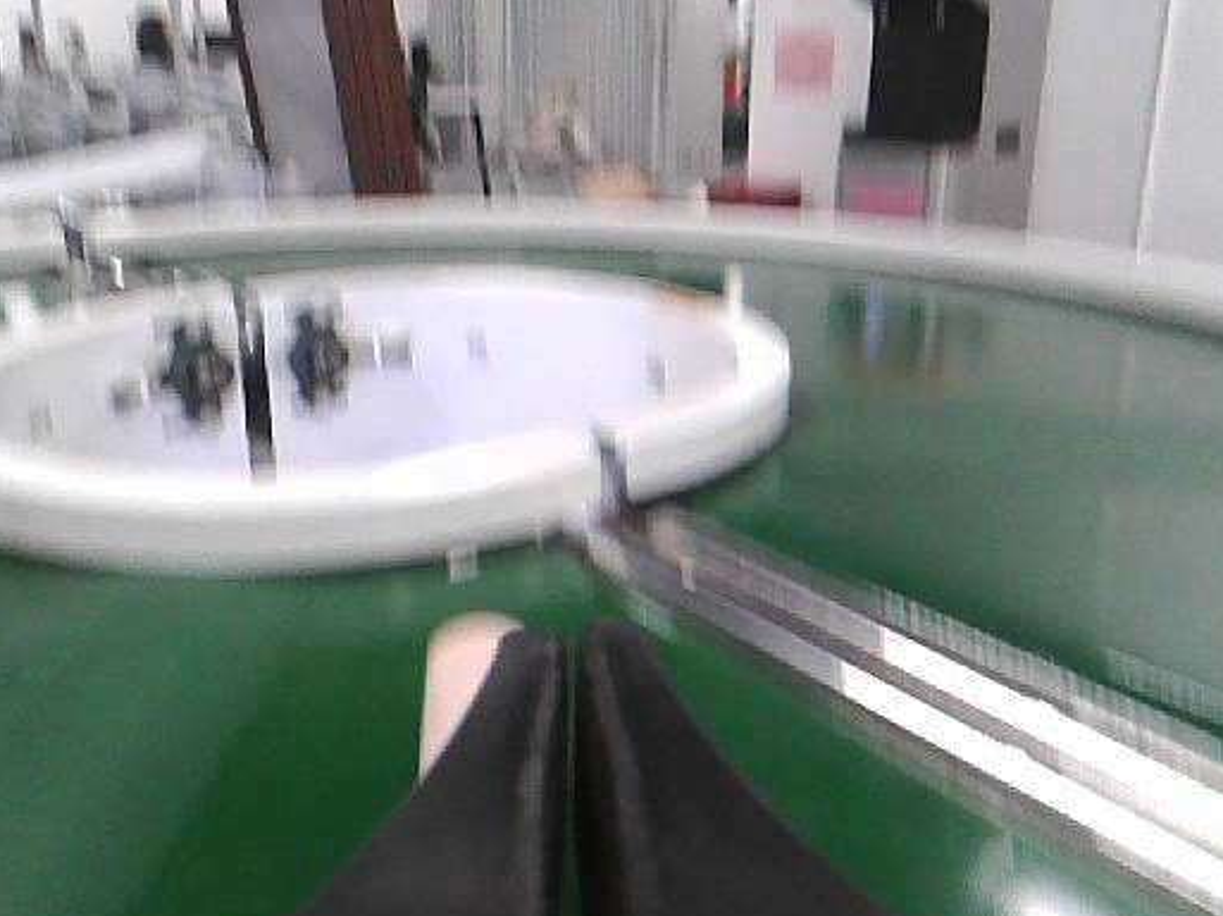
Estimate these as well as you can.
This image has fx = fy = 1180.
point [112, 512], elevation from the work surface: 33mm
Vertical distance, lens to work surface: 267mm
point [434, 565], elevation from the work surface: 0mm
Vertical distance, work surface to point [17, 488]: 38mm
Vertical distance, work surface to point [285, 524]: 28mm
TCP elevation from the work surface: 201mm
